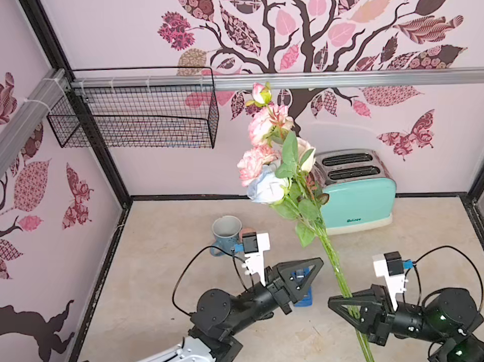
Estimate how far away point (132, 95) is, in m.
0.932
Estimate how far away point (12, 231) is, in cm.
76.5
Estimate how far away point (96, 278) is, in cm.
109.2
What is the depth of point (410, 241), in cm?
111.9
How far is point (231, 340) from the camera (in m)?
0.626
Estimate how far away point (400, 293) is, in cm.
62.1
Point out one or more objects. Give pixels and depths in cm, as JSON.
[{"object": "black wire basket", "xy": [79, 117], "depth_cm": 98.0}]
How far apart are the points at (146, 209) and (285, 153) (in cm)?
81.7
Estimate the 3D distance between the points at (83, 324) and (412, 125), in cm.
109.2
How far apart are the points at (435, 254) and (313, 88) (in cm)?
60.9
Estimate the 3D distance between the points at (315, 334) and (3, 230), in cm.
72.1
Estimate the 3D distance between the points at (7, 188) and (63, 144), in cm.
17.6
